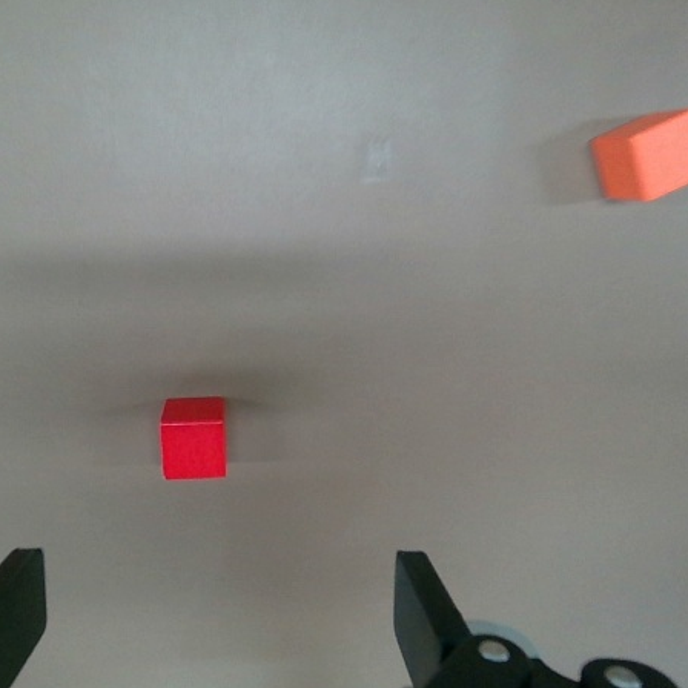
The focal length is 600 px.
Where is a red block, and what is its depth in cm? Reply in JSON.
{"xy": [191, 424], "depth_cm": 44.4}
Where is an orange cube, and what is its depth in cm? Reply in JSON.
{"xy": [659, 152], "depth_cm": 41.3}
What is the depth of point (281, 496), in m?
0.523
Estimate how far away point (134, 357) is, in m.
0.482
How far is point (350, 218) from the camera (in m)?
0.461
